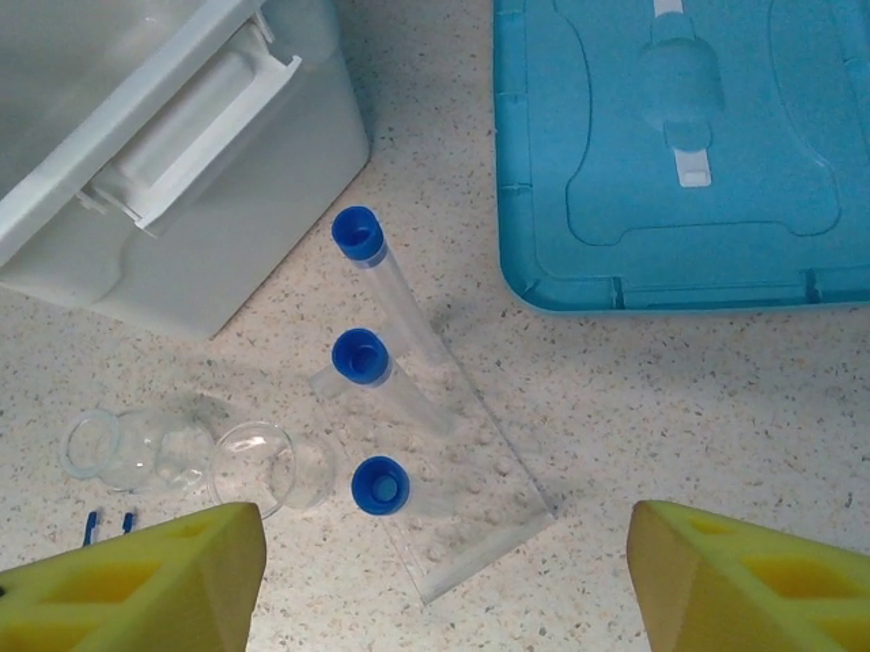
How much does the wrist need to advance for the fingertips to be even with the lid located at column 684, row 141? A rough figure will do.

0.29 metres.

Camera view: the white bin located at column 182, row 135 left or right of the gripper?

Left.

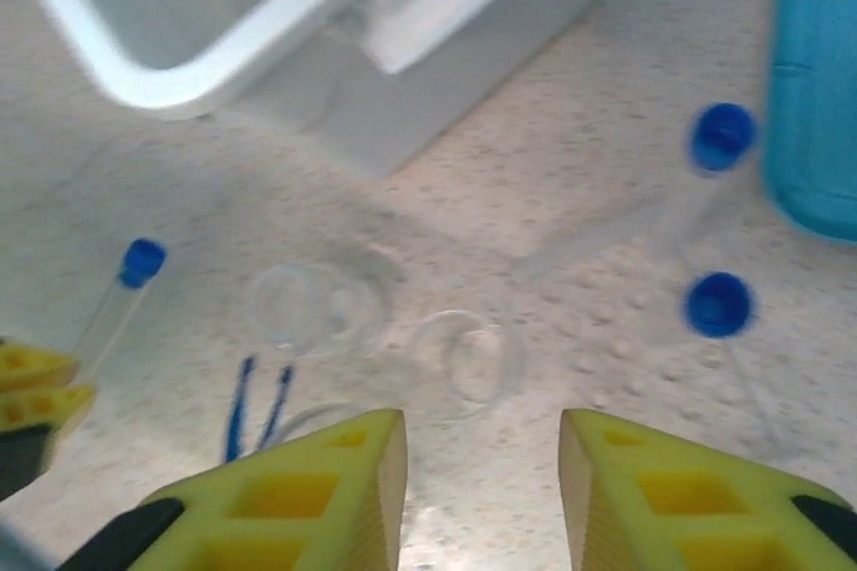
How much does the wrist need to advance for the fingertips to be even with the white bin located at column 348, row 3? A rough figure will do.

0.12 metres.

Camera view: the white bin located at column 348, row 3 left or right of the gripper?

Left.

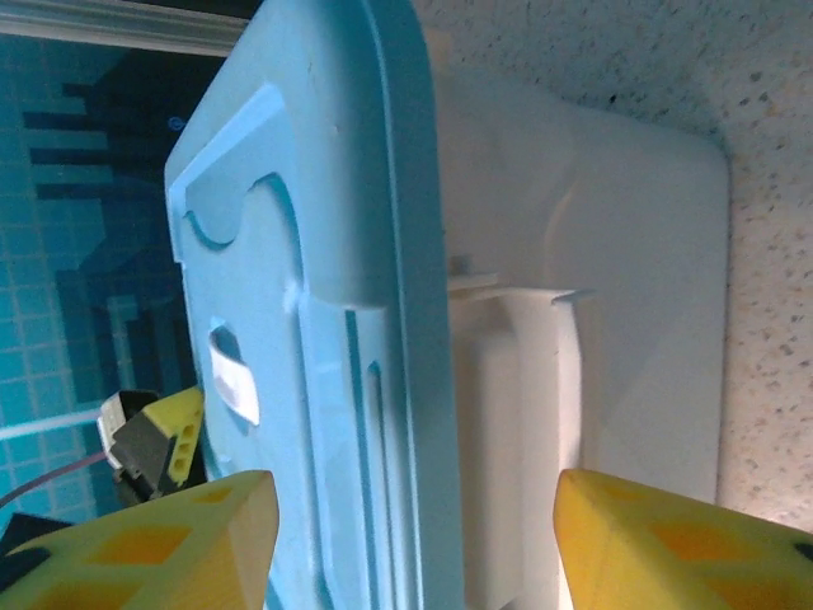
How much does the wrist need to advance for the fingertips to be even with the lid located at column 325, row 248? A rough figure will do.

0.02 metres.

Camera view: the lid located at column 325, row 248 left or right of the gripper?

Left.

